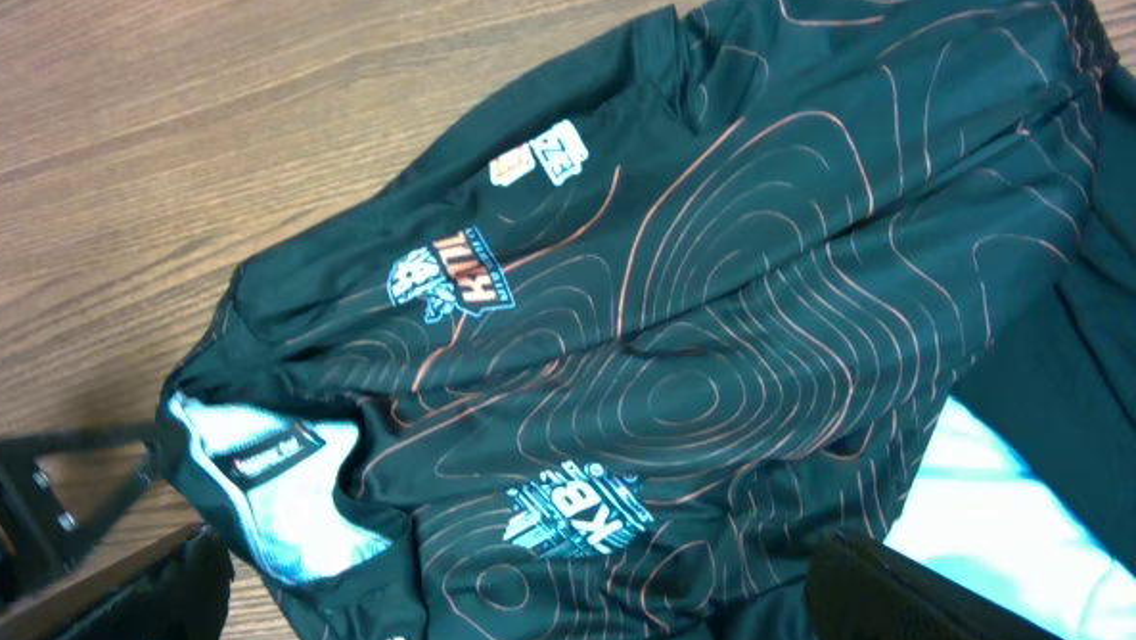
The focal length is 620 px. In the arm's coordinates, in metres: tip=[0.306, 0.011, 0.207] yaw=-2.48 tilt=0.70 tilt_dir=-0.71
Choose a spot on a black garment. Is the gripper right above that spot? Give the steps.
Black garment: pixel (640, 326)
Where the gripper would land: (590, 513)
Offset right in the picture: about 0.026 m
Offset up in the picture: about 0.092 m
Picture right, in the arm's axes = (cos(yaw), sin(yaw)) = (cos(-2.48), sin(-2.48)) = (-0.789, -0.614)
Picture up, in the arm's axes = (-sin(yaw), cos(yaw)) = (0.614, -0.789)
Move = offset right * picture right + offset up * picture up = 0.026 * (-0.789, -0.614) + 0.092 * (0.614, -0.789) = (0.036, -0.089) m
New position = tip + move = (0.306, 0.011) + (0.036, -0.089) = (0.342, -0.078) m
Distance to move = sqrt(0.036^2 + (-0.089)^2) = 0.096 m
Lined up (within 0.02 m)? 0.096 >= 0.02, so no
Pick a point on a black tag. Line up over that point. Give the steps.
Black tag: pixel (251, 466)
Where the gripper would land: (590, 513)
Offset right in the picture: about -0.180 m
Offset up in the picture: about 0.021 m
Picture right, in the arm's axes = (cos(yaw), sin(yaw)) = (cos(-2.48), sin(-2.48)) = (-0.789, -0.614)
Picture up, in the arm's axes = (-sin(yaw), cos(yaw)) = (0.614, -0.789)
Move = offset right * picture right + offset up * picture up = -0.180 * (-0.789, -0.614) + 0.021 * (0.614, -0.789) = (0.155, 0.094) m
New position = tip + move = (0.306, 0.011) + (0.155, 0.094) = (0.461, 0.105) m
Distance to move = sqrt(0.155^2 + 0.094^2) = 0.181 m
Lined up before the move (within 0.02 m)? 0.181 >= 0.02, so no
